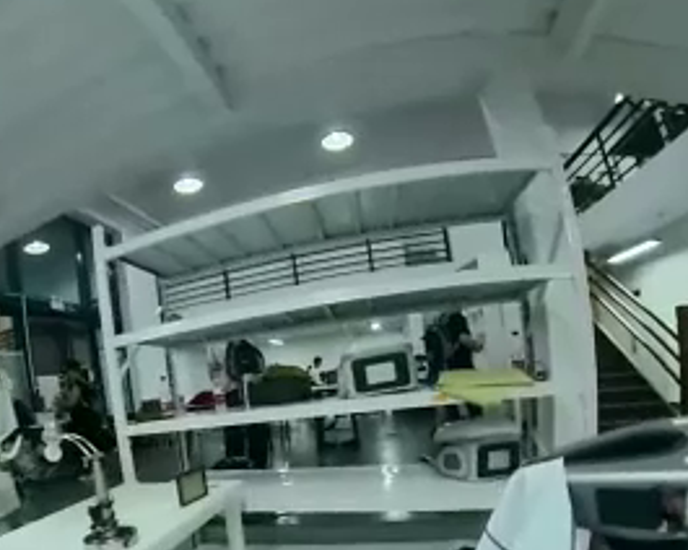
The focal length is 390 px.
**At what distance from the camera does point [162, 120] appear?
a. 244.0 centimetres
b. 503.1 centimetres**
a. 244.0 centimetres

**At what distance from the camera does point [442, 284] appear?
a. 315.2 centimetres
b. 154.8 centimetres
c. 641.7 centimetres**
b. 154.8 centimetres

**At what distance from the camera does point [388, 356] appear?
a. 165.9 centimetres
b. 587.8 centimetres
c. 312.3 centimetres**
a. 165.9 centimetres

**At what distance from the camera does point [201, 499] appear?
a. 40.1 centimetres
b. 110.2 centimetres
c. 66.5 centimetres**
b. 110.2 centimetres

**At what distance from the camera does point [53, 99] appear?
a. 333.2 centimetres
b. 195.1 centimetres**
b. 195.1 centimetres

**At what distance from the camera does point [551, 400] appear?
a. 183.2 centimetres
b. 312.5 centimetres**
a. 183.2 centimetres

